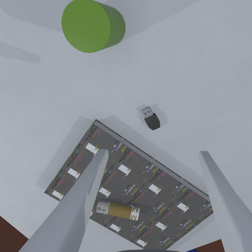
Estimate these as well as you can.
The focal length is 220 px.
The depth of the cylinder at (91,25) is 186mm.
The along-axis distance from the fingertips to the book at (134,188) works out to 121mm.
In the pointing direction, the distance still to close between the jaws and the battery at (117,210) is 107mm.
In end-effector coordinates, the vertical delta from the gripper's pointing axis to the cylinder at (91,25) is 88mm up.
